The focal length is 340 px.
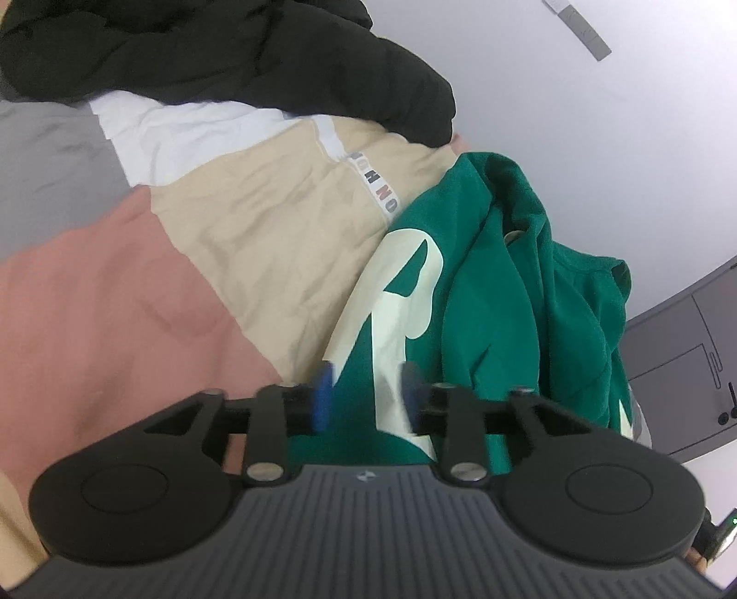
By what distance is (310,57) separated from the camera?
25.9cm

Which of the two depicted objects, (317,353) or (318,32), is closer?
(317,353)

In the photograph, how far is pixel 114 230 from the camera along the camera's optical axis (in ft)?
0.535

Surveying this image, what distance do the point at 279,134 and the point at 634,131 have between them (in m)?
1.541

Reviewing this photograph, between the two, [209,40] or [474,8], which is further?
[474,8]

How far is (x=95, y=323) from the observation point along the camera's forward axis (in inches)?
5.33

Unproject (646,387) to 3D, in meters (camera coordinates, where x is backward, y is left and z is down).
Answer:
(-1.249, -1.348, 0.454)

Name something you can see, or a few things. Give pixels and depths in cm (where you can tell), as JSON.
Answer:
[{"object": "black garment", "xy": [231, 51], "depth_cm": 21.5}, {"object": "green sweatshirt", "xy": [507, 285]}, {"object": "patchwork quilt", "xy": [137, 299], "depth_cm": 15.8}, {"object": "grey door", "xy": [681, 368]}]

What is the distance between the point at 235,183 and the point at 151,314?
0.397 ft

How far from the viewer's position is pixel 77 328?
0.127 m

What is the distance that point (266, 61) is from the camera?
0.245m

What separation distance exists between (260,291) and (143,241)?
0.266ft

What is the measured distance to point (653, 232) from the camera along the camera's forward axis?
1.259 m

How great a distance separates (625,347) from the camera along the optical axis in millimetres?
1515

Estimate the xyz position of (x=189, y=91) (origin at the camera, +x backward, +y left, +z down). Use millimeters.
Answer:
(-220, 150, -168)

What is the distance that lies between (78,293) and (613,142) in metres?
1.684

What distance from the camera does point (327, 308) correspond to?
0.761 ft

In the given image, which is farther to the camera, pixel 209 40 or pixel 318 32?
pixel 318 32
